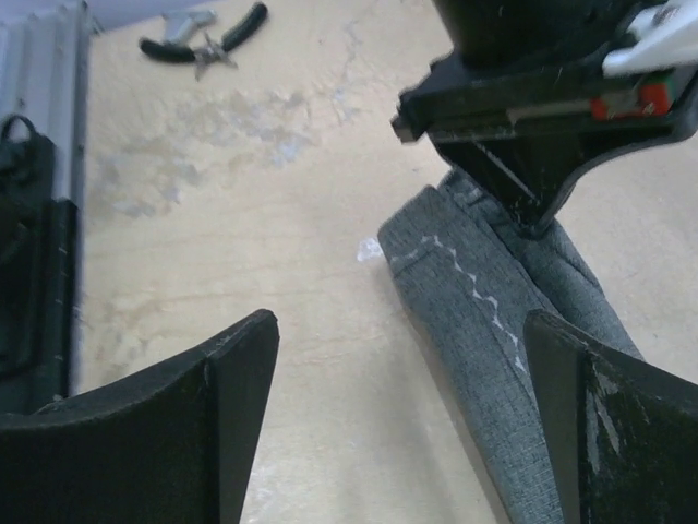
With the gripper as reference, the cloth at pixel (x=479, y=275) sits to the right.
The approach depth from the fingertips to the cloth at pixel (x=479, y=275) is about 6 centimeters.
